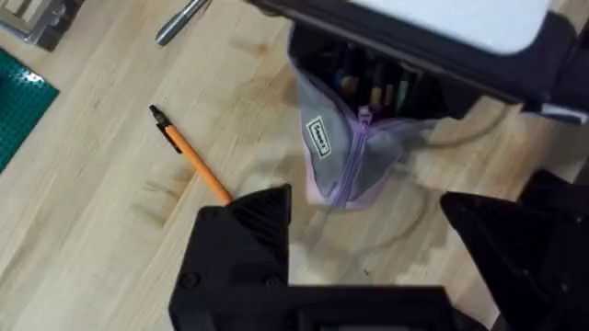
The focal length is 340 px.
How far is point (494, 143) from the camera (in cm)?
36.3
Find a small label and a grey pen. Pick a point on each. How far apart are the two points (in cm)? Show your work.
Small label: pixel (316, 128), depth ~ 31.9 cm
Grey pen: pixel (180, 18), depth ~ 39.1 cm
Difference across the image ~ 20.5 cm
Depth difference = 39.1 - 31.9 = 7.2 cm
Total distance = sqrt(difference across the image**2 + depth difference**2) = sqrt(20.5**2 + 7.2**2) = 21.7 cm
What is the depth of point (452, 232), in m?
0.361
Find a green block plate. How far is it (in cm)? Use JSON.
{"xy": [28, 95], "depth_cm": 40.7}
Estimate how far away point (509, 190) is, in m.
0.359
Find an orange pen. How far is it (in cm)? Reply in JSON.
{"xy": [182, 147], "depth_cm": 38.1}
